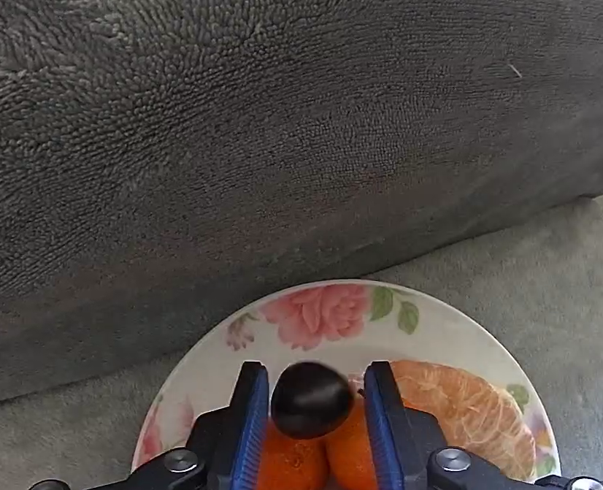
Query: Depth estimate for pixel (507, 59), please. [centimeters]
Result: 11.1 centimeters
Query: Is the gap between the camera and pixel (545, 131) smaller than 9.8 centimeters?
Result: nope
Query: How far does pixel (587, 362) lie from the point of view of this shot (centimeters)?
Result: 23.2 centimeters
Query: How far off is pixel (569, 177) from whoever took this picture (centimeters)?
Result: 23.3 centimeters
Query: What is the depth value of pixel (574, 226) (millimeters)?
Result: 292 millimeters
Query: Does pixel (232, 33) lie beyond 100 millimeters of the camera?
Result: nope
